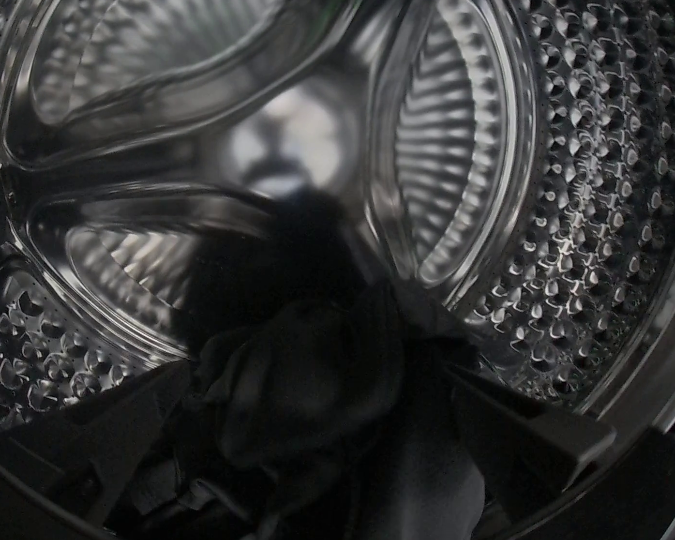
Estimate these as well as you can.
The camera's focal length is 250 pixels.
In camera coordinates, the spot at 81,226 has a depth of 13cm.
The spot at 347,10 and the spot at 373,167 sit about 11cm from each other.
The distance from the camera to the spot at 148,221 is 15cm.
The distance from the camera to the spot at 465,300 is 29cm.
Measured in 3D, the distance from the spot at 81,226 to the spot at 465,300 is 40cm.
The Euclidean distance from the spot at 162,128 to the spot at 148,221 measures 7cm.
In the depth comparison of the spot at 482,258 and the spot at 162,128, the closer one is the spot at 162,128.
